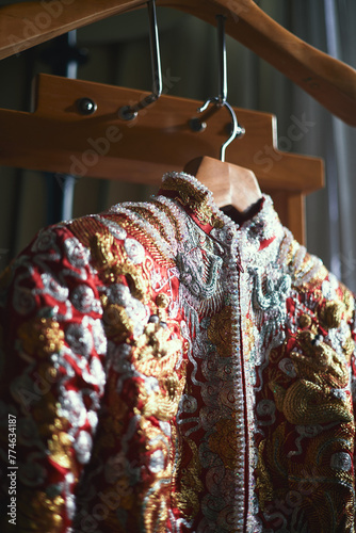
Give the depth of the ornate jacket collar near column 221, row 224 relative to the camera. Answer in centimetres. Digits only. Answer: 79.1
